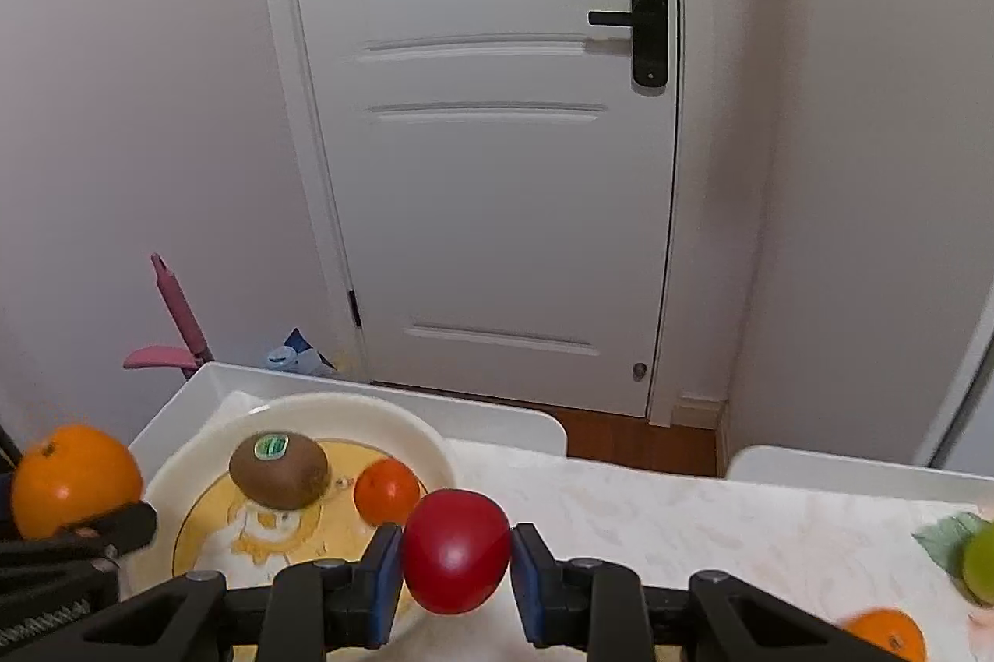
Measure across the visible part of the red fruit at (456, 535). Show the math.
Physical span ≈ 3.0 cm
Edge pixels: (456, 489), (456, 614)
Apparent span = 614 - 489 = 125 px
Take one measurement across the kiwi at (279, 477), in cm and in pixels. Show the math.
Physical span ≈ 4.7 cm
Edge pixels: (279, 431), (279, 511)
Apparent span = 511 - 431 = 80 px
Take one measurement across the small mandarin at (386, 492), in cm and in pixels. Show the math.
Physical span ≈ 3.9 cm
Edge pixels: (366, 523), (405, 464)
Apparent span = sqrt((405 - 366)^2 + (523 - 464)^2) = 71 px
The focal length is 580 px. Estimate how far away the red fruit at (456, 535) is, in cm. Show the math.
Depth = focal length * physical span / apparent span = 580 * 3.0 / 125 = 13.9 cm
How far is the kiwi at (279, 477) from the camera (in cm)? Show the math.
Depth = focal length * physical span / apparent span = 580 * 4.7 / 80 = 34.1 cm
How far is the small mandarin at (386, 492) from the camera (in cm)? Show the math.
Depth = focal length * physical span / apparent span = 580 * 3.9 / 71 = 31.9 cm
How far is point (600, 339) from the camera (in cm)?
130.6
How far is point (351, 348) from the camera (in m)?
1.543
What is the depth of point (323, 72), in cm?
106.4
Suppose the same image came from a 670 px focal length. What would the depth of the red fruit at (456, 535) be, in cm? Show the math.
Depth = focal length * physical span / apparent span = 670 * 3.0 / 125 = 16.1 cm
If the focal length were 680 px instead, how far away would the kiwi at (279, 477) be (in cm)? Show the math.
Depth = focal length * physical span / apparent span = 680 * 4.7 / 80 = 40.0 cm
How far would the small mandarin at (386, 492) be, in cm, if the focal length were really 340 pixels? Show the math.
Depth = focal length * physical span / apparent span = 340 * 3.9 / 71 = 18.7 cm
